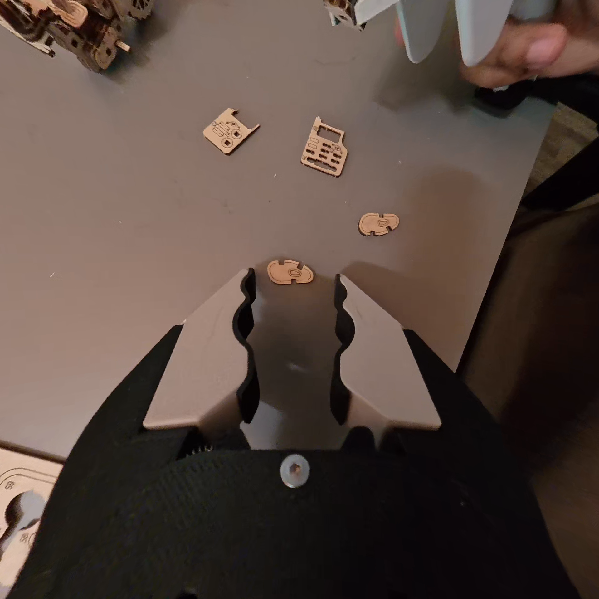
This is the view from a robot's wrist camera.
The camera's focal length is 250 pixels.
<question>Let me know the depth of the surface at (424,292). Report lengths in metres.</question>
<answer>It's roughly 0.169 metres from the lens.</answer>
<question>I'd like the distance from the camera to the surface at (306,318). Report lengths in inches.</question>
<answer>Looks like 6.2 inches.</answer>
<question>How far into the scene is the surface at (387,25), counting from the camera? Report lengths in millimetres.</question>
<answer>196 millimetres.</answer>
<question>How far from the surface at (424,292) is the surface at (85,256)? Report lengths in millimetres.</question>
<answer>Just about 210 millimetres.</answer>
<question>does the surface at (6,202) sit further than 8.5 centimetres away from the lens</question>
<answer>Yes</answer>
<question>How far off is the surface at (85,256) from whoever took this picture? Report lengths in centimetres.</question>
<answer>Maybe 14.5 centimetres.</answer>
